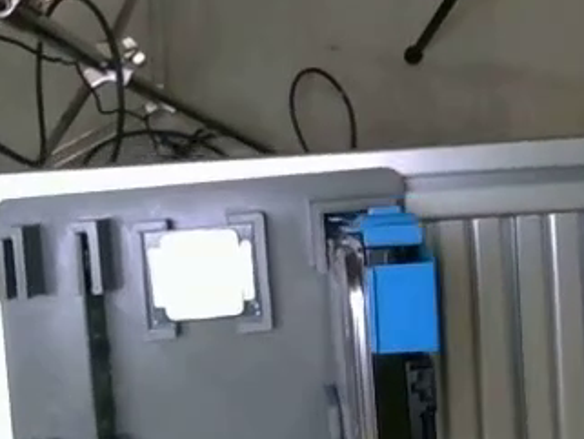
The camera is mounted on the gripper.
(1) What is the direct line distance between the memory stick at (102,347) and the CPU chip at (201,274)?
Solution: 0.061 m
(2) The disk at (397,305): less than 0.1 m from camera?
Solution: no
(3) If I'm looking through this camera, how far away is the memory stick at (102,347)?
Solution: 0.355 m
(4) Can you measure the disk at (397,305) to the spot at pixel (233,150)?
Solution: 0.966 m
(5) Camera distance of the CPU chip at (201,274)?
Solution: 0.350 m
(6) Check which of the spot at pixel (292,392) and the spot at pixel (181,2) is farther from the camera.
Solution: the spot at pixel (181,2)
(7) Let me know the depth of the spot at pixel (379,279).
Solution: 0.209 m
